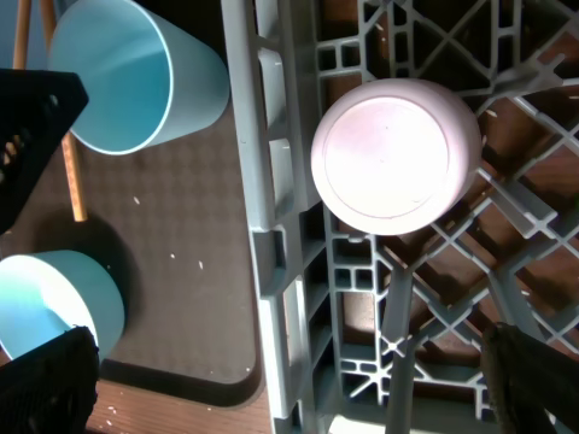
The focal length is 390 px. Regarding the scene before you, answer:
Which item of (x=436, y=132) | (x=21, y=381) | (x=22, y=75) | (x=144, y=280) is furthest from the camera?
(x=144, y=280)

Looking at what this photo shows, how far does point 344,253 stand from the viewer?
253mm

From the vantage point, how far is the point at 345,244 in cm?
25.1

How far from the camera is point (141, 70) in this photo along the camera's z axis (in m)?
0.246

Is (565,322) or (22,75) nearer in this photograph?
(22,75)

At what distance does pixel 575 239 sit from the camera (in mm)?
217

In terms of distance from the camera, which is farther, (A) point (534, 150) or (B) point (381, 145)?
(A) point (534, 150)

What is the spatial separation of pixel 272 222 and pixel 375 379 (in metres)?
0.159

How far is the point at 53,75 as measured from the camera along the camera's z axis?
0.172 metres

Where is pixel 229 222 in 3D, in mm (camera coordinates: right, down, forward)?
(-43, 4, 283)

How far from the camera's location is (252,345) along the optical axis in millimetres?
304

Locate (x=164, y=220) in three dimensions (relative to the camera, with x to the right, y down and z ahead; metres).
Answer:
(-0.097, 0.002, 0.302)

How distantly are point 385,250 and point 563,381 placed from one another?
0.181 m

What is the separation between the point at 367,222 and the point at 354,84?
0.115m

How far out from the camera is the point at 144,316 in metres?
0.334

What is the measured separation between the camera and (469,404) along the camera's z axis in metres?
0.254

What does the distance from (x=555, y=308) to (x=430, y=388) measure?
0.092 meters

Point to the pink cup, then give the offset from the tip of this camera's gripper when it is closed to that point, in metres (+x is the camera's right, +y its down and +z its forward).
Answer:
[393, 153], offset (0.038, -0.056, 0.040)
